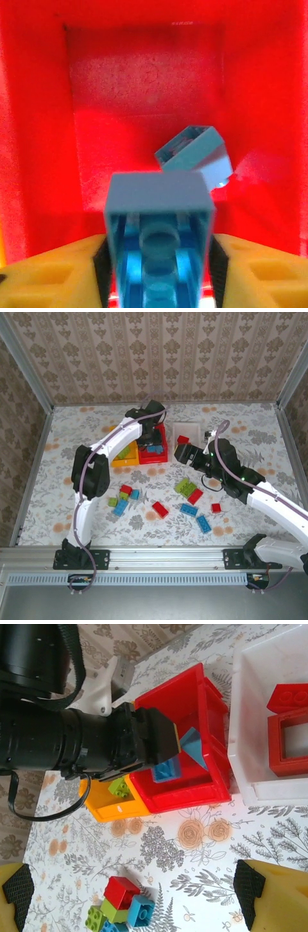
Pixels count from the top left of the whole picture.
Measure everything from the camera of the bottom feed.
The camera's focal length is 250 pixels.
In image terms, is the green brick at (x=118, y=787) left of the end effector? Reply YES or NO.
YES.

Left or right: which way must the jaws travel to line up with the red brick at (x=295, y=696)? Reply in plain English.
In this image, the red brick at (x=295, y=696) sits on the gripper's right.

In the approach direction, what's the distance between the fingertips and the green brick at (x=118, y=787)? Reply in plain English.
The fingertips would come level with the green brick at (x=118, y=787) after a forward move of 31.8 centimetres.

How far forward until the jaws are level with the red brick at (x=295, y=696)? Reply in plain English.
Counting only the direction the gripper points, the red brick at (x=295, y=696) is ahead of the jaw tips by 21.8 centimetres.

